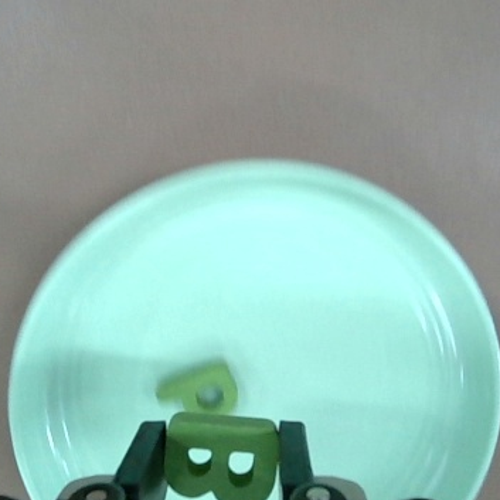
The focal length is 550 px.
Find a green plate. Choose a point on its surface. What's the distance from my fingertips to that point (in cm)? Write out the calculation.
Where the fingertips would meet: at (220, 474), depth ≈ 16.4 cm
Green plate: at (289, 271), depth ≈ 23.2 cm
Forward = object depth - fingertip depth = 23.2 - 16.4 = 6.8 cm
Right of the fingertips ≈ 2.5 cm
Down from the fingertips ≈ -6.0 cm
Total distance = √(forward² + right² + down²) = √(6.8² + 2.5² + (-6.0)²) = 9.4 cm
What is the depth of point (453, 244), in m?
0.24
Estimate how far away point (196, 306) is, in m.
0.23
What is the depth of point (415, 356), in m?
0.24
